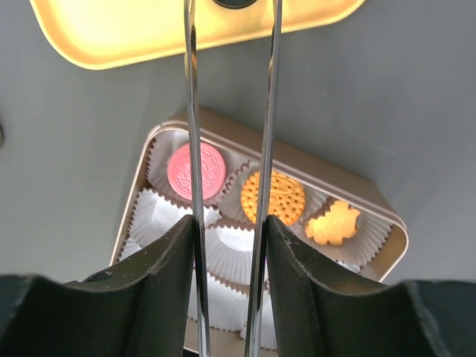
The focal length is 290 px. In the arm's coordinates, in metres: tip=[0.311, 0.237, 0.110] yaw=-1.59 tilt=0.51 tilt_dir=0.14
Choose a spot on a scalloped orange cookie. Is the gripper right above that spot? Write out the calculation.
Scalloped orange cookie: at (286, 195)
Where the gripper would land: (239, 175)
Offset right in the image ≈ 0.034 m
Offset up in the image ≈ -0.014 m
Image right, in the arm's axes = (cos(yaw), sin(yaw)) = (cos(-1.59), sin(-1.59)) = (-0.019, -1.000)
Image up, in the arm's axes = (-sin(yaw), cos(yaw)) = (1.000, -0.019)
Move = offset right × image right + offset up × image up = 0.034 × (-0.019, -1.000) + (-0.014) × (1.000, -0.019) = (-0.015, -0.034) m
Goal = tip + move = (0.311, 0.237) + (-0.015, -0.034) = (0.296, 0.203) m
Length of the move = √((-0.015)² + (-0.034)²) = 0.037 m
Lined up (within 0.02 m)? 0.037 ≥ 0.02, so no
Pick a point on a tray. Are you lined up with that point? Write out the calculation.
Tray: at (105, 33)
Where the gripper would land: (239, 175)
Offset right in the image ≈ -0.099 m
Offset up in the image ≈ 0.095 m
Image right, in the arm's axes = (cos(yaw), sin(yaw)) = (cos(-1.59), sin(-1.59)) = (-0.019, -1.000)
Image up, in the arm's axes = (-sin(yaw), cos(yaw)) = (1.000, -0.019)
Move = offset right × image right + offset up × image up = -0.099 × (-0.019, -1.000) + 0.095 × (1.000, -0.019) = (0.097, 0.097) m
Goal = tip + move = (0.311, 0.237) + (0.097, 0.097) = (0.408, 0.334) m
Length of the move = √(0.097² + 0.097²) = 0.137 m
Lined up (within 0.02 m)? 0.137 ≥ 0.02, so no
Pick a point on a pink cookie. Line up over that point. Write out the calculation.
Pink cookie: at (213, 169)
Where the gripper would land: (239, 175)
Offset right in the image ≈ -0.020 m
Offset up in the image ≈ 0.002 m
Image right, in the arm's axes = (cos(yaw), sin(yaw)) = (cos(-1.59), sin(-1.59)) = (-0.019, -1.000)
Image up, in the arm's axes = (-sin(yaw), cos(yaw)) = (1.000, -0.019)
Move = offset right × image right + offset up × image up = -0.020 × (-0.019, -1.000) + 0.002 × (1.000, -0.019) = (0.002, 0.020) m
Goal = tip + move = (0.311, 0.237) + (0.002, 0.020) = (0.313, 0.257) m
Length of the move = √(0.002² + 0.020²) = 0.02010 m
Already lined up (within 0.02 m)? 0.02010 ≥ 0.02, so no
